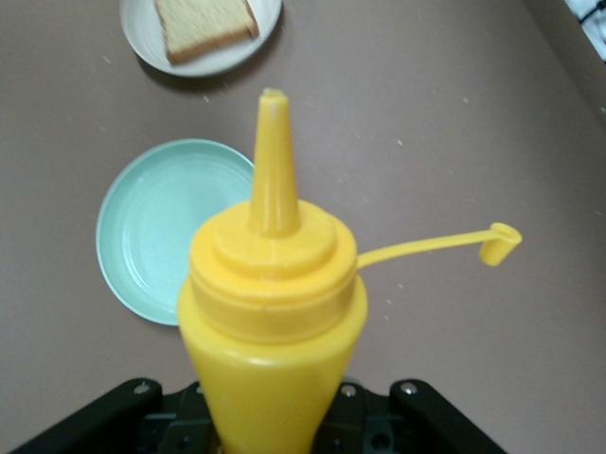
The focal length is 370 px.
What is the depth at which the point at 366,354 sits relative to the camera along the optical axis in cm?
36.3

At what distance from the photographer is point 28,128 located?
462 mm

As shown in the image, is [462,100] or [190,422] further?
[462,100]

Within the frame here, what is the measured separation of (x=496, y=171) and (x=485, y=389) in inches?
8.62

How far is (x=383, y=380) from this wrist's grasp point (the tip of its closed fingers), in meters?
0.229

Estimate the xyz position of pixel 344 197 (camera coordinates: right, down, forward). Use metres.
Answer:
(0.042, -0.034, 0.398)

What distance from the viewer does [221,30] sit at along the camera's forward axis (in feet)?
1.420

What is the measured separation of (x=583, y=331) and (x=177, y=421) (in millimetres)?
392

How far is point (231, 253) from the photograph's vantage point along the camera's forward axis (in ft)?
0.251

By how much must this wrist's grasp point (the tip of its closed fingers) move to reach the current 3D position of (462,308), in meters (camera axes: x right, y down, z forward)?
(0.166, 0.020, 0.197)

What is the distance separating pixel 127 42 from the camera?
1.547 feet

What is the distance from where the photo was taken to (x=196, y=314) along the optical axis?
0.266 feet

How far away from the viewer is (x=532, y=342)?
348 mm

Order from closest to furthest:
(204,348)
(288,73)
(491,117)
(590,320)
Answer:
(204,348), (590,320), (491,117), (288,73)

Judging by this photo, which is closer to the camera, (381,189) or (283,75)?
(381,189)

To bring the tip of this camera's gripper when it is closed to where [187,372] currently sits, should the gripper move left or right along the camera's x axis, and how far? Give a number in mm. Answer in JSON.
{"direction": "left", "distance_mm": 113}

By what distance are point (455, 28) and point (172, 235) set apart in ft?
1.323

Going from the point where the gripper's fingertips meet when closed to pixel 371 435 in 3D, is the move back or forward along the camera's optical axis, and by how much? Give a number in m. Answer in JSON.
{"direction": "back", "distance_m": 0.066}

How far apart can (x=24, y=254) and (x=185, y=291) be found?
457 millimetres

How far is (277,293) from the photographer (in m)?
0.075

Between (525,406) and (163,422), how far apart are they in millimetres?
359

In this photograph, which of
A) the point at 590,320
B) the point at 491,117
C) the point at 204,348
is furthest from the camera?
the point at 491,117

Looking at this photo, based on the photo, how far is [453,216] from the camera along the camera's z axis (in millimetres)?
381

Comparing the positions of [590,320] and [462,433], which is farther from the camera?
[590,320]

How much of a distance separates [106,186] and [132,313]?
154mm

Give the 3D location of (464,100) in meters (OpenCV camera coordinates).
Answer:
(0.177, -0.142, 0.404)

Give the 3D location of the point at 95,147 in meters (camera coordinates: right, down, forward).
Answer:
(-0.258, -0.100, 0.446)
